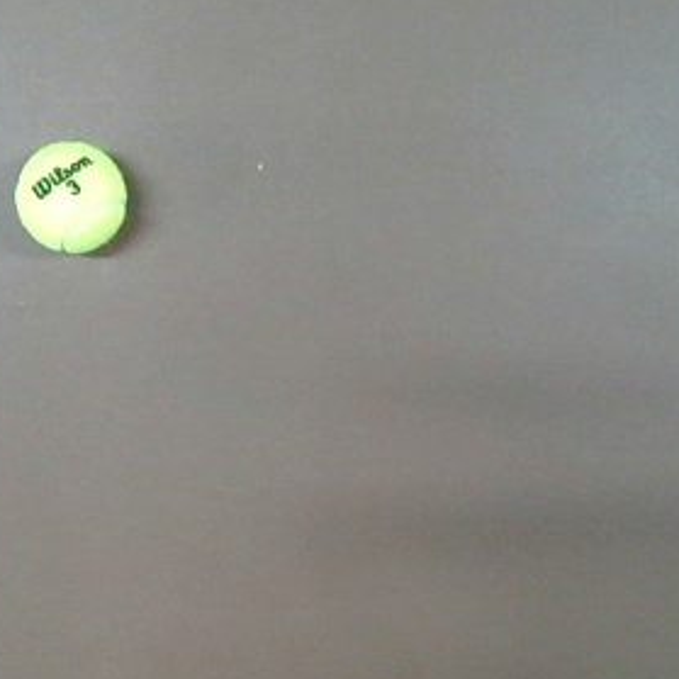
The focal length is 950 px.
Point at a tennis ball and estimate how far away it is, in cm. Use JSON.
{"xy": [74, 198], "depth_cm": 56.9}
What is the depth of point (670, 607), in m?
0.668
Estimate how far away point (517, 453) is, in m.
0.651
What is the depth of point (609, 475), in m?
0.652
